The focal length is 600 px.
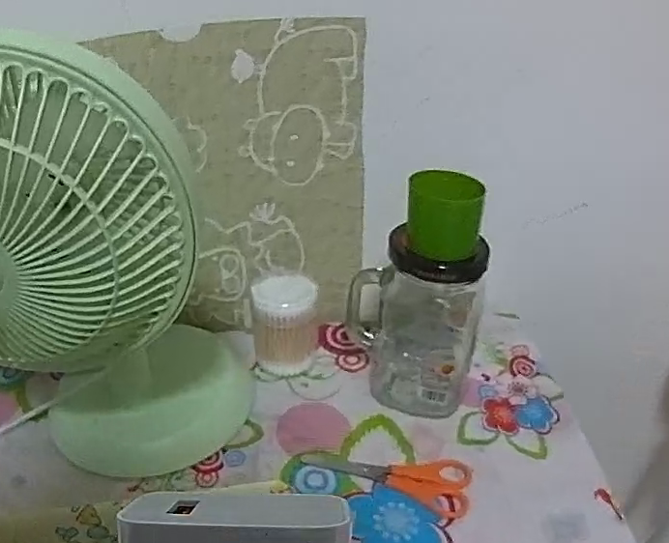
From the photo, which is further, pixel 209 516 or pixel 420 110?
pixel 420 110

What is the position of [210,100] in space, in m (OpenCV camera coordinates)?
(-0.093, -0.140, 0.459)

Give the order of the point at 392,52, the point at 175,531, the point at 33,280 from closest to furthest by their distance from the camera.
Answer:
1. the point at 175,531
2. the point at 33,280
3. the point at 392,52

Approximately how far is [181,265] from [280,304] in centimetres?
17.8

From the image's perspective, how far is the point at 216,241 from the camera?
52.1cm

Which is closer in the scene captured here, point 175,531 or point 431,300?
point 175,531

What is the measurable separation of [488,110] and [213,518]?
18.51 inches

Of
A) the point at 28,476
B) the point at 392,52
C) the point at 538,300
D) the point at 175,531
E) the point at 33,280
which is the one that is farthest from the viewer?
the point at 538,300

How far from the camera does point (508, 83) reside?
1.610 ft

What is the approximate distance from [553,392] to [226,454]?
11.35 inches

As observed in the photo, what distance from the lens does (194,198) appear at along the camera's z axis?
0.923 feet

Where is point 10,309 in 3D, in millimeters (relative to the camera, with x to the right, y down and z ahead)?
(-164, 13, 274)

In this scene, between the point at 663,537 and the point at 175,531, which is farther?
the point at 663,537

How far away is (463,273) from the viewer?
39.7cm

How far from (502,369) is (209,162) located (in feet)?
1.01

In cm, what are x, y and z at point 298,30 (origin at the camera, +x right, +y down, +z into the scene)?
(-2.1, -19.2, 44.3)

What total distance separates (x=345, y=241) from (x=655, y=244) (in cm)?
35.3

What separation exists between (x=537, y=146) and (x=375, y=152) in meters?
0.15

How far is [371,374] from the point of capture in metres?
0.48

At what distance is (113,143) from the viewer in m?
0.25

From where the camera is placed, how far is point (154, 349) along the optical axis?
1.605 feet

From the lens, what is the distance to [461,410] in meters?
0.48

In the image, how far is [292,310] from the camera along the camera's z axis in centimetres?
47.0
